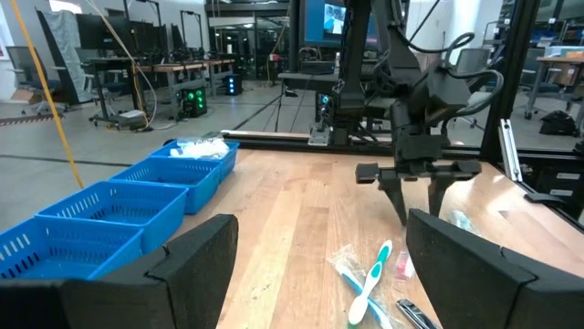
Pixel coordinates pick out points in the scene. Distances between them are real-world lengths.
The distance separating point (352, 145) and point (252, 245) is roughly 0.453 m.
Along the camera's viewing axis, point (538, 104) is 4.728 m out.
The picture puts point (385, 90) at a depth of 0.490 m.
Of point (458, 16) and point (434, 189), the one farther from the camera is point (458, 16).
